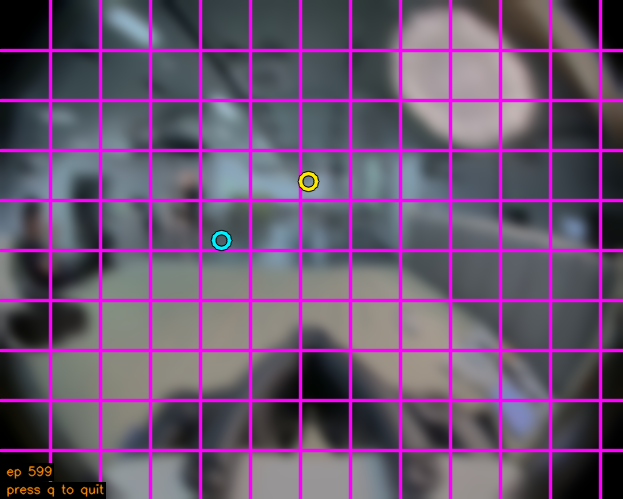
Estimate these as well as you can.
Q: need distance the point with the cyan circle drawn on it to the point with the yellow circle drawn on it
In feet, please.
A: 13.5
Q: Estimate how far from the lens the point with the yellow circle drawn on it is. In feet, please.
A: 22.3
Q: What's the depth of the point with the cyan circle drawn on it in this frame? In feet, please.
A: 13.9
